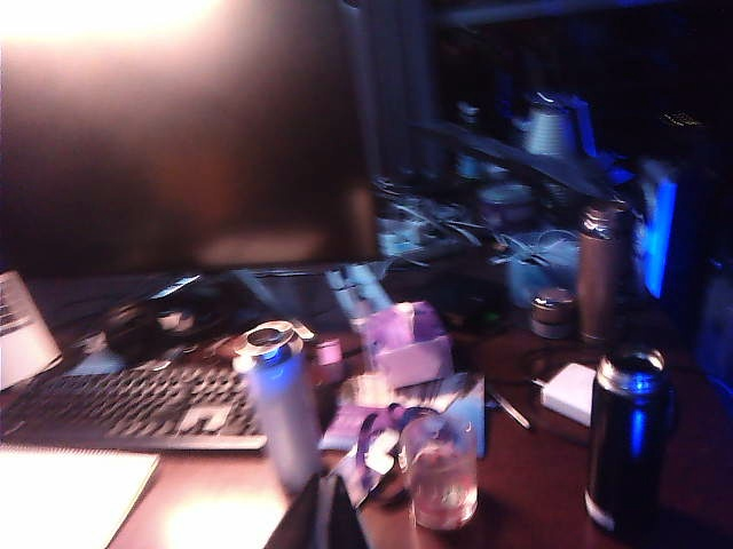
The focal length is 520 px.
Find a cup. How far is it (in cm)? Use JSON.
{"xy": [439, 443], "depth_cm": 54.8}
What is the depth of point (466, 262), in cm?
106.9
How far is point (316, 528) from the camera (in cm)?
8.4
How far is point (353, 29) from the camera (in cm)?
69.5
